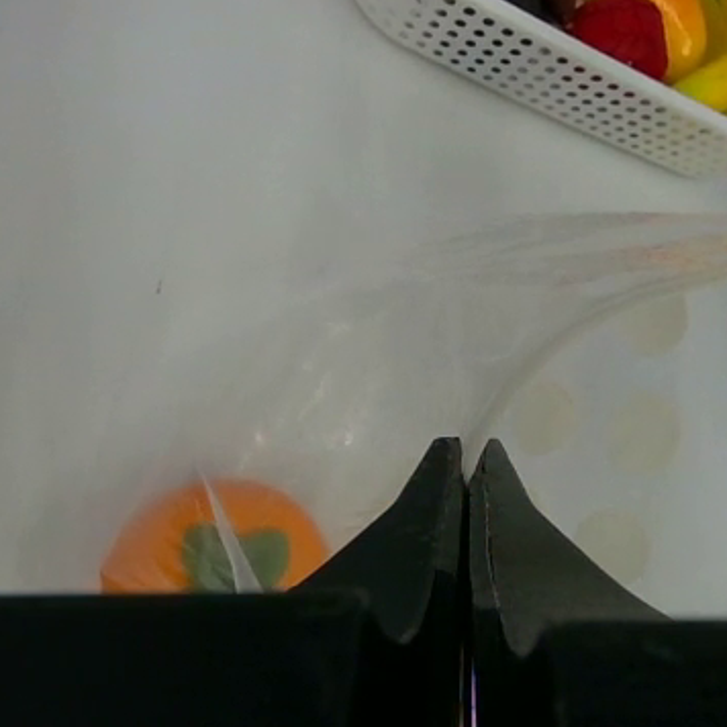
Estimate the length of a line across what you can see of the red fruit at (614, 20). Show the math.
Physical size ≈ 5.5 cm
Edges: (583, 5), (665, 46)
Size in the image = √((665 − 583)² + (46 − 5)²) = 92 px
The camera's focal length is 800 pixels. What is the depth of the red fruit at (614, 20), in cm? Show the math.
Depth = focal length × physical size ÷ size in the image = 800 × 5.5 ÷ 92 = 47.8 cm
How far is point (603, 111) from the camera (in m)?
0.471
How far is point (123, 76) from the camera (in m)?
0.377
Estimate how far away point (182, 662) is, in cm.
3.3
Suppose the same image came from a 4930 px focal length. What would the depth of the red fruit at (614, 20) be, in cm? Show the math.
Depth = focal length × physical size ÷ size in the image = 4930 × 5.5 ÷ 92 = 294.7 cm
